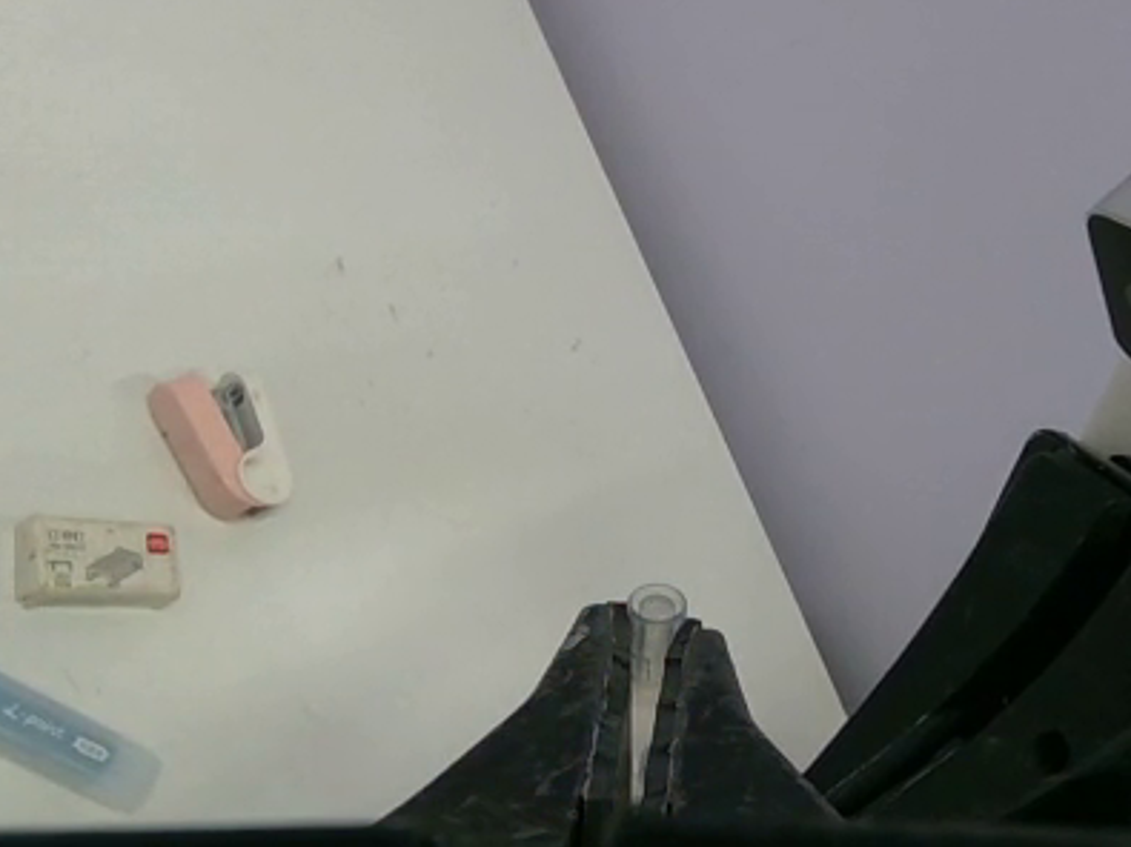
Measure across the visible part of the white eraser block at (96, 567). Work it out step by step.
Real size ≈ 3.2 cm
Edges: (96, 603), (98, 520)
Size in the image = sqrt((98 - 96)^2 + (603 - 520)^2) = 83 px
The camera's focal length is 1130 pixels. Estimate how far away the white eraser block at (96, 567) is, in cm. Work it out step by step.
Distance from the camera = focal length * real size / size in the image = 1130 * 3.2 / 83 = 43.6 cm
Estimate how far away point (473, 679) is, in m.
0.565
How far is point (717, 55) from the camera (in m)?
0.813
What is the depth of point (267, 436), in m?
0.486
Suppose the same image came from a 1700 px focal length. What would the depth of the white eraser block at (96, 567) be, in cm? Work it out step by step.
Distance from the camera = focal length * real size / size in the image = 1700 * 3.2 / 83 = 65.5 cm
